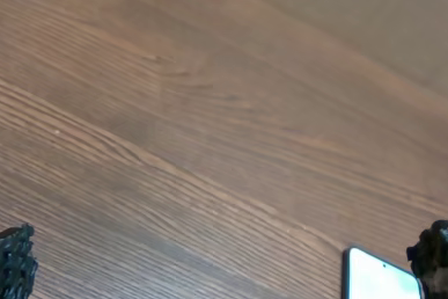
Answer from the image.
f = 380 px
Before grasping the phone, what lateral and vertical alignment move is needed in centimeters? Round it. 15 right, then 21 down
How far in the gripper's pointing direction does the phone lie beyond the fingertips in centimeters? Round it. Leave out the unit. 16
